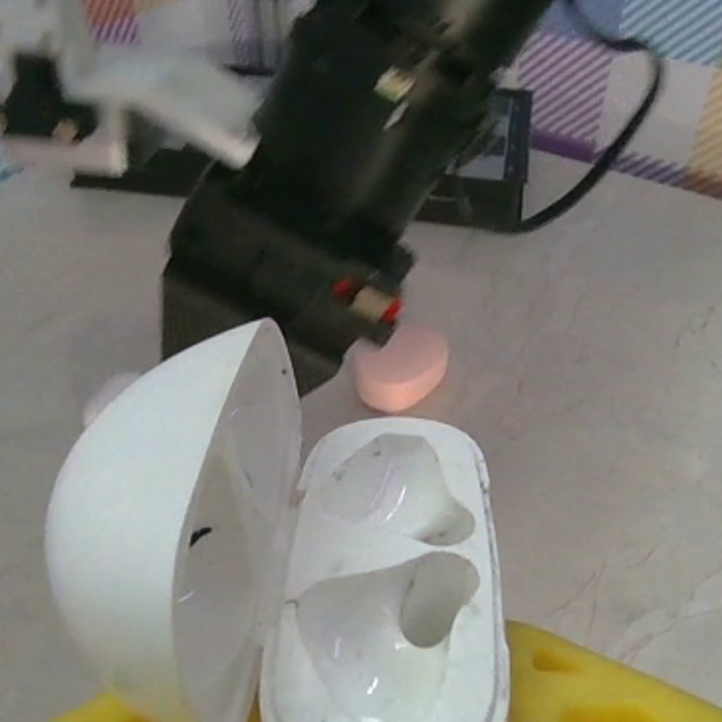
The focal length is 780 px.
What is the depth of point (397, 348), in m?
0.431
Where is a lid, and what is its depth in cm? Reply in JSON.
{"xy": [169, 510], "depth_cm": 5.4}
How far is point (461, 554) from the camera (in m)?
0.072
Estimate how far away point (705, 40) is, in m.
0.646
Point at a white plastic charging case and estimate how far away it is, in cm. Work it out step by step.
Pixel: (213, 580)
Edges: (88, 429), (507, 713)
Apparent size = sqrt((507 - 88)^2 + (713 - 429)^2) = 506 px
Actual size ≈ 4.0 cm
Depth = focal length * actual size / apparent size = 780 * 4.0 / 506 = 6.2 cm
